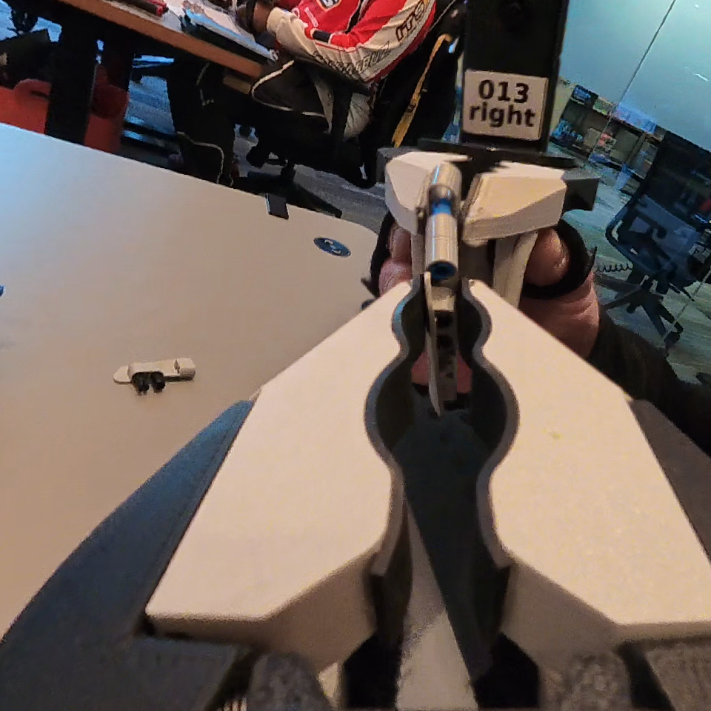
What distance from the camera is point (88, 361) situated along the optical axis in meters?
0.327

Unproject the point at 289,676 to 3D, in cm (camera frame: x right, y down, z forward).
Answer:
(-0.6, 3.1, 6.0)

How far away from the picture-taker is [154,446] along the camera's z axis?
0.293m

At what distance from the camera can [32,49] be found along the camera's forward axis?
1915mm

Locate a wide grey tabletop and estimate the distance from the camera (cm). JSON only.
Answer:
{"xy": [119, 251], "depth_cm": 42.4}

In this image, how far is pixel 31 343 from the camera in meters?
0.325

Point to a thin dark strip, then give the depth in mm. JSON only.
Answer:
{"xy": [444, 355], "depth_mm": 135}

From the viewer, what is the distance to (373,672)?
0.230 m

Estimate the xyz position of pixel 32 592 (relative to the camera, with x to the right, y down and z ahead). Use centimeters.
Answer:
(-10.6, 8.0, 22.3)

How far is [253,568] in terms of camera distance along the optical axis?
7.2 centimetres

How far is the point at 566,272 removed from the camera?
24.9cm

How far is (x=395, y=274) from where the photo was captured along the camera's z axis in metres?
0.258
